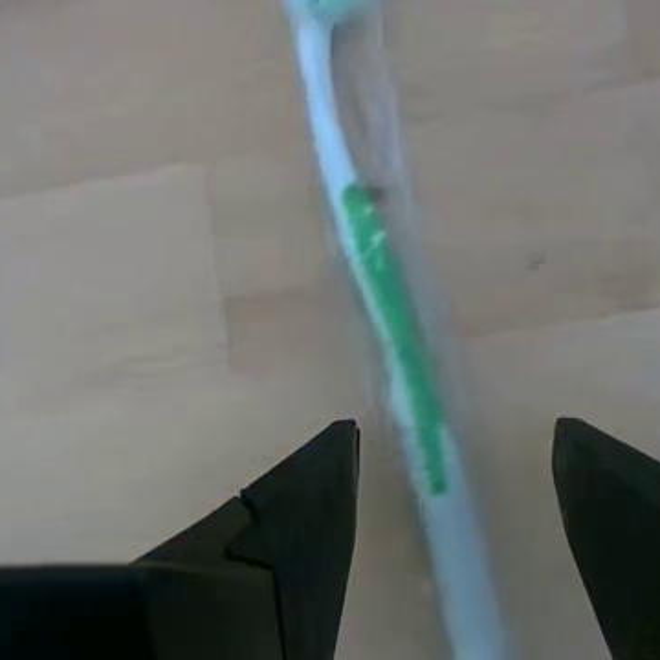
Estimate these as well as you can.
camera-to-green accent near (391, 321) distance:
11.8 cm
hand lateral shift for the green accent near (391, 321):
1.1 cm left
